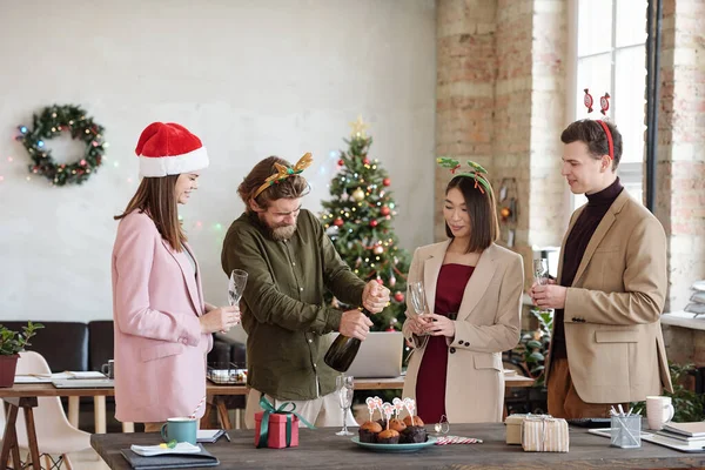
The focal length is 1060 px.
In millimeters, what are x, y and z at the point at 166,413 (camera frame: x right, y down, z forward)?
(-574, 548, 3250)

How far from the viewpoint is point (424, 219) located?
872 cm

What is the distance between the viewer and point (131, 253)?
3189mm

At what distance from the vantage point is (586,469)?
2.84 meters

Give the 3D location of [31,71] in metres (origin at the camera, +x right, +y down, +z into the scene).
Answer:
(-2.36, -1.21, 7.76)

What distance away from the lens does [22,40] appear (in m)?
7.74

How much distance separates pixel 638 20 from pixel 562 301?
3.78m

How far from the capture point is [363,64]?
8.55 meters

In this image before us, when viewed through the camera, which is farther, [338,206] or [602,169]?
[338,206]

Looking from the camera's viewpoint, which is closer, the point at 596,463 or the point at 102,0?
the point at 596,463

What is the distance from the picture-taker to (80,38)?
7.86 meters

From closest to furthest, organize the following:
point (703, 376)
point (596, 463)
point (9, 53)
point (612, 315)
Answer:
point (596, 463) < point (612, 315) < point (703, 376) < point (9, 53)

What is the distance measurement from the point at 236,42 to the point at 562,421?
19.0 ft

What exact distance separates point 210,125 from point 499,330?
4.76 m

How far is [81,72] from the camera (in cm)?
786

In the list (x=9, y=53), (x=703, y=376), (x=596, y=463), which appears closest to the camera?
(x=596, y=463)

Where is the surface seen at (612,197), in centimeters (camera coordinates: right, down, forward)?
(93, -13, 379)

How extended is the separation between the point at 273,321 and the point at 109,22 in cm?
484

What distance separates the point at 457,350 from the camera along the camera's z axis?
3.85m

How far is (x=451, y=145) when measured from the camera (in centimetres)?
848

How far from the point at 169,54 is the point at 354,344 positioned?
189 inches

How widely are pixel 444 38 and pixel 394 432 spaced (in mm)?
6031

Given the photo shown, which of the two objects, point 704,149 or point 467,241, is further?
point 704,149
